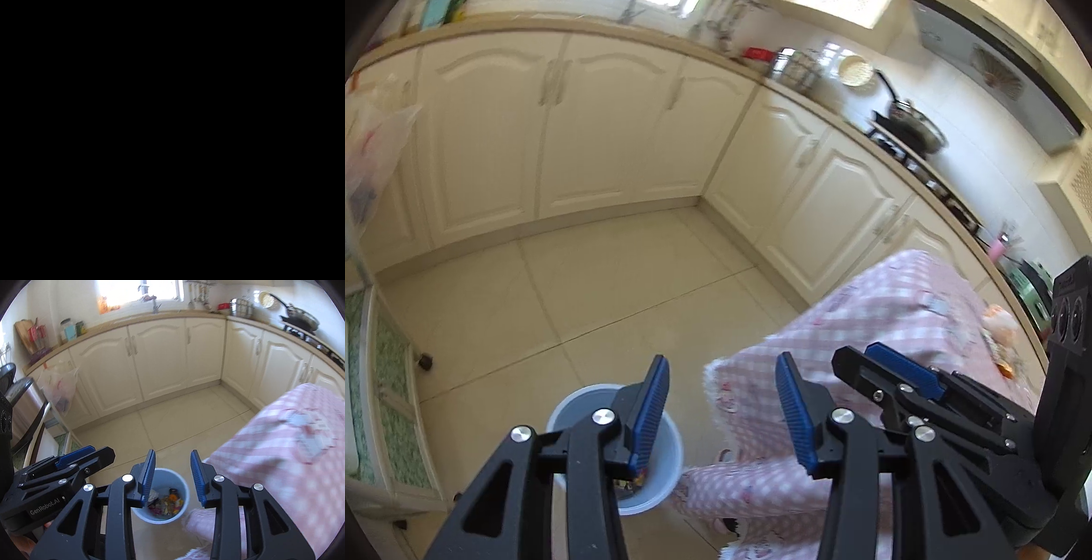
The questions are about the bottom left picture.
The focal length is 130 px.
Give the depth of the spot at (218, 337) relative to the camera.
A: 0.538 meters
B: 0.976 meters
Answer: B: 0.976 meters
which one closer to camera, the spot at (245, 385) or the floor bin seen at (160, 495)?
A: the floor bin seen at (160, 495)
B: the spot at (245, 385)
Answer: A: the floor bin seen at (160, 495)
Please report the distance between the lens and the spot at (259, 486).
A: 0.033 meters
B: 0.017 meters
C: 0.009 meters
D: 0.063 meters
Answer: D: 0.063 meters
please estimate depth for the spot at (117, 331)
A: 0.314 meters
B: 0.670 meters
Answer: B: 0.670 meters
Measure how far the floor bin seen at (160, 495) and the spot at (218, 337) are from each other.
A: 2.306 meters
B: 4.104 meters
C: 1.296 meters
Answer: C: 1.296 meters
